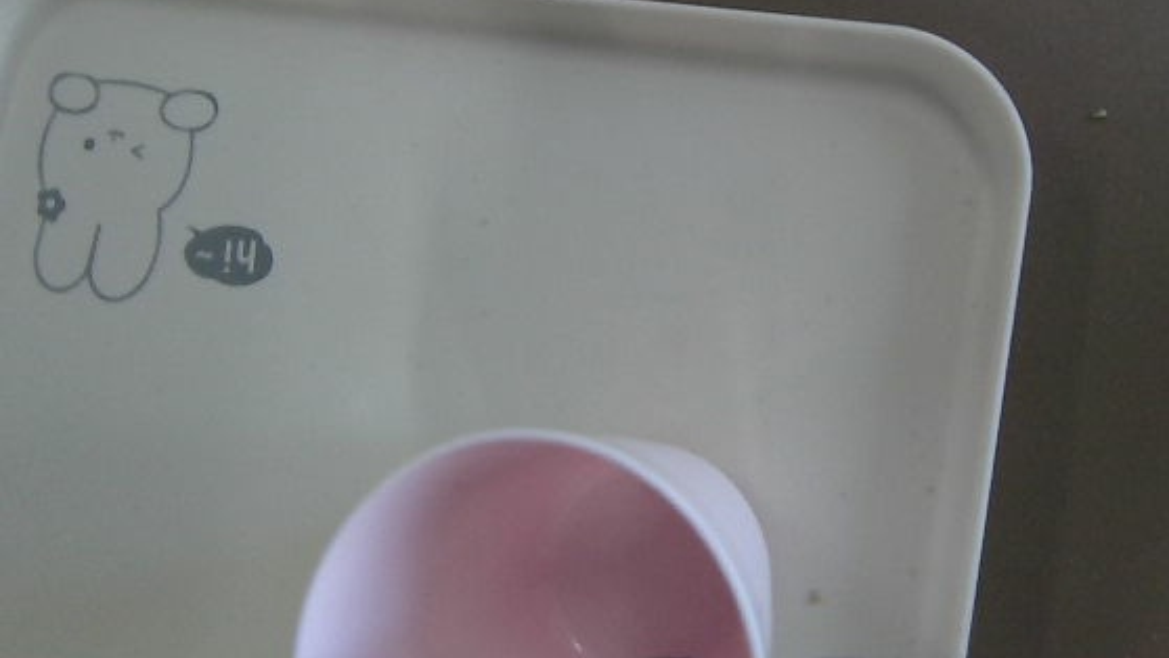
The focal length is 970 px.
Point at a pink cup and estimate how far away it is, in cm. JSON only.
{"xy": [524, 581], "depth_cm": 22.2}
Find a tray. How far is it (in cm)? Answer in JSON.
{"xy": [524, 212], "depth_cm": 24.9}
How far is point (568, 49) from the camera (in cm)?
25.3
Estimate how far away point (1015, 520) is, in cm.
21.3
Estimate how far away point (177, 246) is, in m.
0.272
